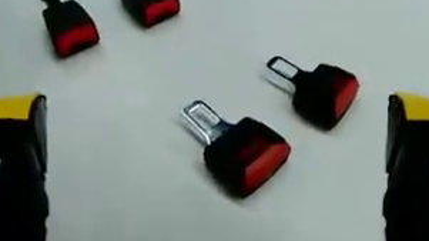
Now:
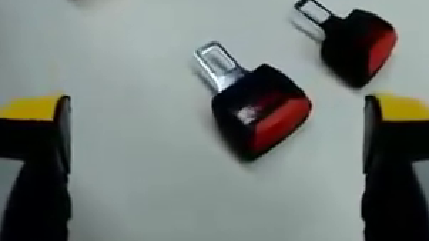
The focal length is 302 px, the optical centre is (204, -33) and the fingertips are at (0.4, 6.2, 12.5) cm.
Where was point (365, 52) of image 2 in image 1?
[332, 99]
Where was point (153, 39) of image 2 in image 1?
[141, 99]
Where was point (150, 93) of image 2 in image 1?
[145, 148]
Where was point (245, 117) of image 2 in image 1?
[235, 163]
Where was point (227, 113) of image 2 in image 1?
[218, 161]
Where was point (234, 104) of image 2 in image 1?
[224, 153]
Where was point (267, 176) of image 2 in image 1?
[257, 213]
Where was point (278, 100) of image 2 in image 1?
[262, 146]
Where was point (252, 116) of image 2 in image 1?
[242, 161]
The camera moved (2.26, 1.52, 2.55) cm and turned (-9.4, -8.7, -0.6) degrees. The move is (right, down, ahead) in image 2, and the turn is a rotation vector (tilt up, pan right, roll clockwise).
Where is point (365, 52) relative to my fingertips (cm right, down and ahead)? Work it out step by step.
Match in image 1: (332, 99)
Lens distortion: too large to triangulate
Estimated depth ≈ 17.6 cm
Right of the camera ≈ 10.8 cm
Down from the camera ≈ 5.7 cm
From the fingertips = (right, down, depth) - fingertips = (10.8, 5.7, 17.6) - (0.4, 6.2, 12.5) = (10.4, -0.5, 5.1) cm
Would the fingertips close on that exact spot? no
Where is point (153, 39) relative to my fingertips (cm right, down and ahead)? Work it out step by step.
Match in image 1: (141, 99)
Lens distortion: too large to triangulate
Estimated depth ≈ 23.7 cm
Right of the camera ≈ -4.2 cm
Down from the camera ≈ 5.8 cm
From the fingertips = (right, down, depth) - fingertips = (-4.2, 5.8, 23.7) - (0.4, 6.2, 12.5) = (-4.6, -0.4, 11.2) cm
Would the fingertips close on that exact spot? no
